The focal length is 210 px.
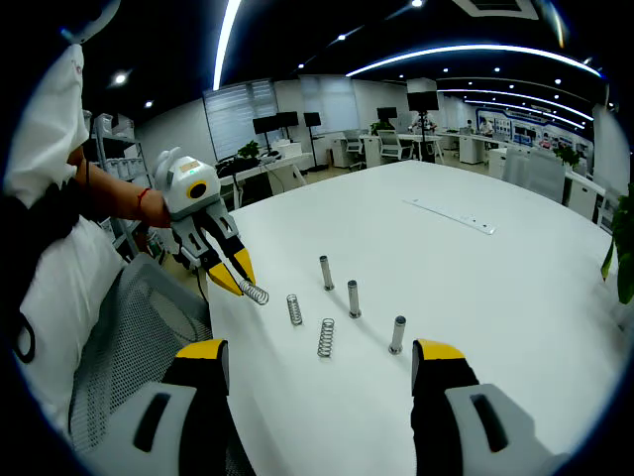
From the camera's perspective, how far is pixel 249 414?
0.17 m

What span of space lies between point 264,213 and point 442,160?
430.2 cm

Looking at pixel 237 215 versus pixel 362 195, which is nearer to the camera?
pixel 362 195

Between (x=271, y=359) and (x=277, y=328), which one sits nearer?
(x=271, y=359)

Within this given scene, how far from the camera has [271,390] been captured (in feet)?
0.64

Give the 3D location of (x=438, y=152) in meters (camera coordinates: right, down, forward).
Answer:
(2.523, -2.013, 3.659)

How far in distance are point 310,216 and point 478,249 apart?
1.472 feet

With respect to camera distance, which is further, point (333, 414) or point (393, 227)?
point (393, 227)

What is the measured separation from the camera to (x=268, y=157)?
2.15 m

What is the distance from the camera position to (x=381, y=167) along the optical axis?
105.9 cm

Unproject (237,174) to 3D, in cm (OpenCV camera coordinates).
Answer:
(-91.0, -77.9, 204.6)

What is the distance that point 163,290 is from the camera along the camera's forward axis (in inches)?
10.98

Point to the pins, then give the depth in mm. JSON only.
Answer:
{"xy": [354, 298], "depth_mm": 256}

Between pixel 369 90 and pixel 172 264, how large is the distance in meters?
6.25

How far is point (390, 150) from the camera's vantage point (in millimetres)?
3349

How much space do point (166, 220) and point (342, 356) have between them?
0.30 meters

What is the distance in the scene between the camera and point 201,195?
8.83 inches

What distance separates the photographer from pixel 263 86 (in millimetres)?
3629
